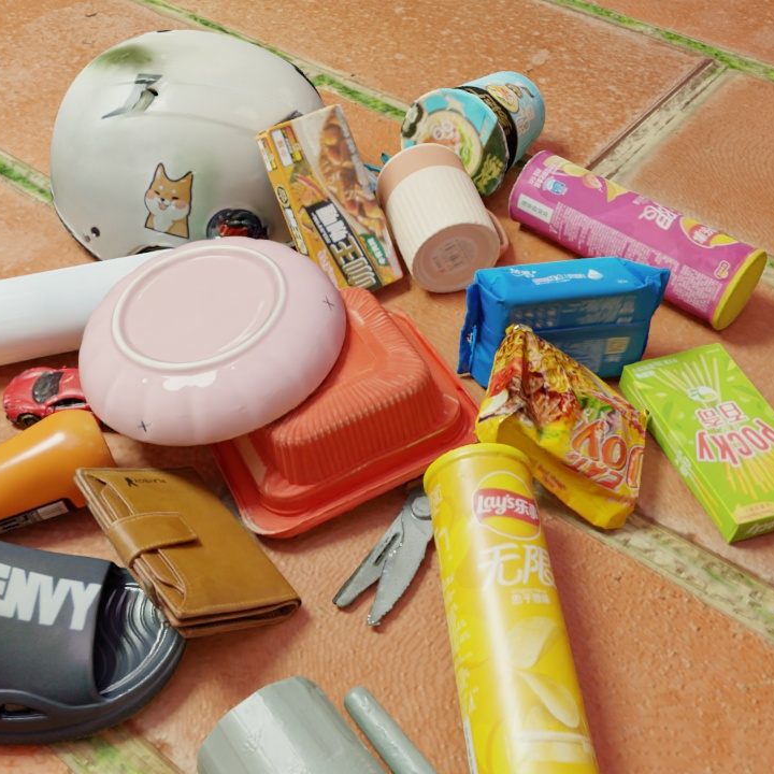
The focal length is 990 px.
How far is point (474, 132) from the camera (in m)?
0.88
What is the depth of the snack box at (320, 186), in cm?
81.2
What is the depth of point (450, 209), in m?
0.81
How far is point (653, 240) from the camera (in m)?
0.81
